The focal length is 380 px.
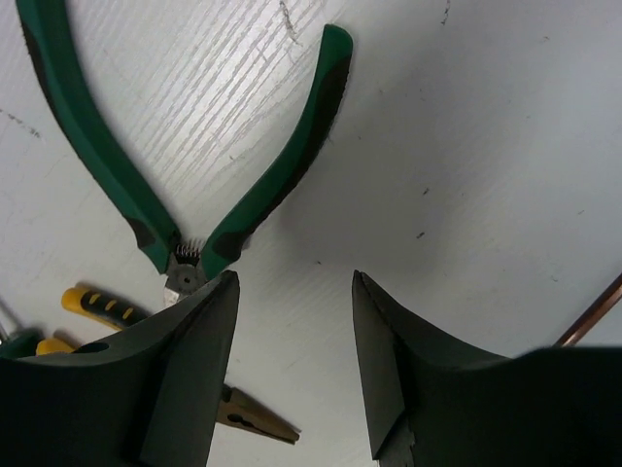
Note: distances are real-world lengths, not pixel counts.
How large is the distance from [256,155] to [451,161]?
0.087 m

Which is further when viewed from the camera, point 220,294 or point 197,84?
point 197,84

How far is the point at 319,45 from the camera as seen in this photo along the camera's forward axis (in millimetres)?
151

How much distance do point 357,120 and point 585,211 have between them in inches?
4.56

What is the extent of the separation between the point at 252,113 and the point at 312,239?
0.065 meters

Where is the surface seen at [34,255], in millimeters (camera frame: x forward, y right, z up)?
(199, -147, -9)

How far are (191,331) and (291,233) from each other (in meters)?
0.102

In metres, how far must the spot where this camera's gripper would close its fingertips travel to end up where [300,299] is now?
0.057

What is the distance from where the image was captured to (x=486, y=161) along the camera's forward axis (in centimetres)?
16.8

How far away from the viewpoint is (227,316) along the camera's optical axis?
0.130 meters

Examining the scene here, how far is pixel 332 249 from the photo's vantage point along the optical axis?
0.190 metres

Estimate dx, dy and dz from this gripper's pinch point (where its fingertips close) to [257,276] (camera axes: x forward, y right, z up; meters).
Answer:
(0.050, -0.022, -0.003)

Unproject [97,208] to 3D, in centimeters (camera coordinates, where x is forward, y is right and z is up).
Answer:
(18.6, -10.5, 1.5)

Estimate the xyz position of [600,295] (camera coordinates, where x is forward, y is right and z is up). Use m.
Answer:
(0.195, 0.150, -0.029)

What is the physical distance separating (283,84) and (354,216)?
6.7 cm

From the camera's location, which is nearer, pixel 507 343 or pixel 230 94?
pixel 230 94

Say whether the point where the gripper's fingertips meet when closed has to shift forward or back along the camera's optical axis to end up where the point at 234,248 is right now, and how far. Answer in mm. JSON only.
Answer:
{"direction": "forward", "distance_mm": 28}

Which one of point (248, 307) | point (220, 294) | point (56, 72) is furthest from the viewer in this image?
point (248, 307)

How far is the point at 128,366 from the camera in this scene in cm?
6.1

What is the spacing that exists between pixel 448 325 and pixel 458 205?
0.069 metres

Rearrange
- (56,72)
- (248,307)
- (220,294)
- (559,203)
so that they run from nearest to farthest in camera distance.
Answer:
(220,294)
(56,72)
(559,203)
(248,307)

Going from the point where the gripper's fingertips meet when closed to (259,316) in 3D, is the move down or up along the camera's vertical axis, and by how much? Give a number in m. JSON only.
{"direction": "down", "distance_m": 0.026}

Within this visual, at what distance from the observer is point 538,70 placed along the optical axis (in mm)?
152

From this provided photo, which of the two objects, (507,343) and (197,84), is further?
(507,343)

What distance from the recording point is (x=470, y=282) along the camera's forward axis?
195mm

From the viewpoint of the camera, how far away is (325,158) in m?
0.171

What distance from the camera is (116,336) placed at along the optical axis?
0.279 ft
